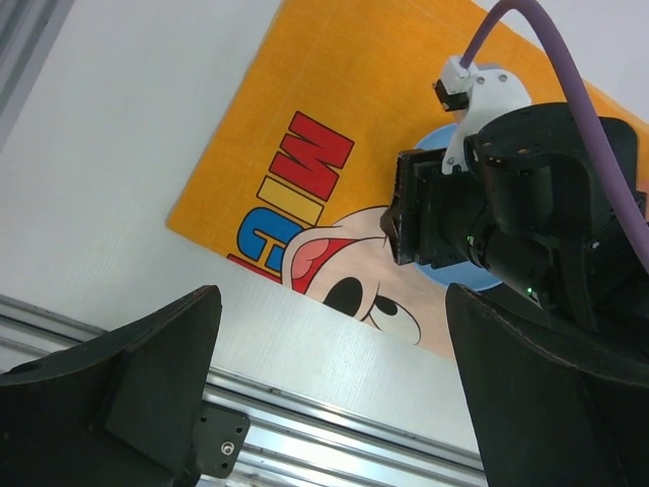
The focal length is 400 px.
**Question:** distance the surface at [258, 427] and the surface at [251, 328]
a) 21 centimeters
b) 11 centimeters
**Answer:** b

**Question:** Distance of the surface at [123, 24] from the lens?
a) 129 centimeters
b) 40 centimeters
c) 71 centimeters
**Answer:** b

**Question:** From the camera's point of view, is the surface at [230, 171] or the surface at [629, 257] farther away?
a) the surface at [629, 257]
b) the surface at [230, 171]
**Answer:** b

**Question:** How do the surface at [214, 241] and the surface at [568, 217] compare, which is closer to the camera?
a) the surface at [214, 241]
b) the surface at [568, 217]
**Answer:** b

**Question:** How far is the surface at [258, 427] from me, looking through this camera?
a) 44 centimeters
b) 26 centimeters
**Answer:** a

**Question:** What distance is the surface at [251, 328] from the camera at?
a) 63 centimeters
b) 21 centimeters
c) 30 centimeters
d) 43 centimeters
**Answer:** d

